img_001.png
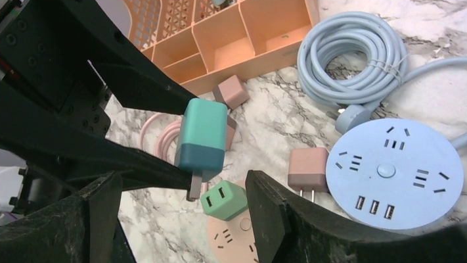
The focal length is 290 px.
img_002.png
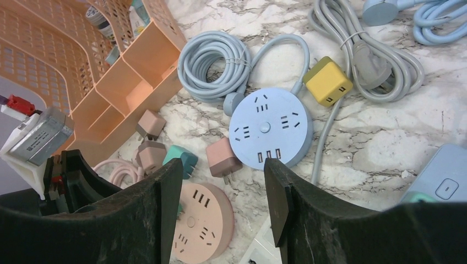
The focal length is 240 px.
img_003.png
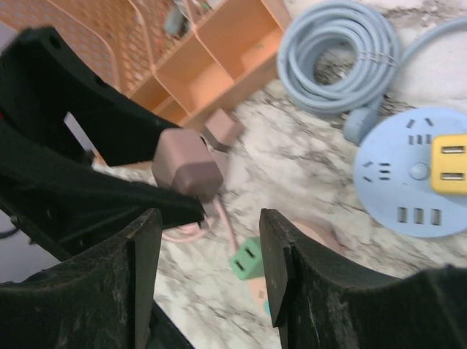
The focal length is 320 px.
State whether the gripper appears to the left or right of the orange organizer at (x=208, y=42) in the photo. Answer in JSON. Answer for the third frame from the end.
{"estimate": "left"}

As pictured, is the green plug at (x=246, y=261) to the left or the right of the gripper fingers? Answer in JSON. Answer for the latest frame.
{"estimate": "right"}

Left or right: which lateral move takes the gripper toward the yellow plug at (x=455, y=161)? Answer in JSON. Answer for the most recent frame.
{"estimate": "right"}

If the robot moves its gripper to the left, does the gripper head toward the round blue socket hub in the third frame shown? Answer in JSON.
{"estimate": false}

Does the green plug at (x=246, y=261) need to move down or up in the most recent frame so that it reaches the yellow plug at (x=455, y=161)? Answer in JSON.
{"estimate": "up"}

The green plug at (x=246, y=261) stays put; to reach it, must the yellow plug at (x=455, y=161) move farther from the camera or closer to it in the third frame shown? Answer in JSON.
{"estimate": "farther"}

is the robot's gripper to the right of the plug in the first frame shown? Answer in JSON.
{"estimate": false}

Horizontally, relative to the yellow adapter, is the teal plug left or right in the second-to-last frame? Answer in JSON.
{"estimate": "left"}

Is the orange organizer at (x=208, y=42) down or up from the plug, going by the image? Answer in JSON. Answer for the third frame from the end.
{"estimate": "up"}

